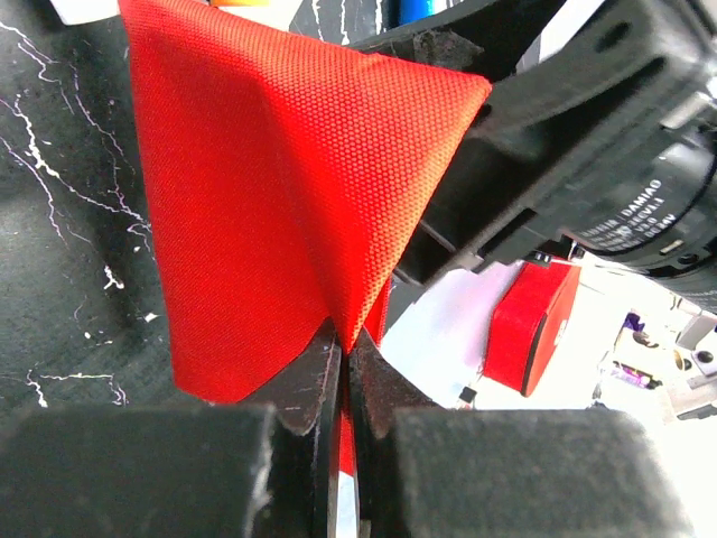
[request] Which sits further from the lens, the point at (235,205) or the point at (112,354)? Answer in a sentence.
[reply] Of the point at (112,354) and the point at (235,205), the one sitting further away is the point at (112,354).
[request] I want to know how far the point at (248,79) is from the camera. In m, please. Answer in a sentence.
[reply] From where the picture was taken, the point at (248,79) is about 0.131 m away.
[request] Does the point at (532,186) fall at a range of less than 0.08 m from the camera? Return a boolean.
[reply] False
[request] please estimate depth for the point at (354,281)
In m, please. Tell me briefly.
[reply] The depth at the point at (354,281) is 0.114 m.
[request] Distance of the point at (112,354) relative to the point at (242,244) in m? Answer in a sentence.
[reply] As the crow flies, the point at (242,244) to the point at (112,354) is 0.130 m.
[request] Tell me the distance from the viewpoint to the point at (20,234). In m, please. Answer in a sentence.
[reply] The estimated depth of the point at (20,234) from the camera is 0.187 m.
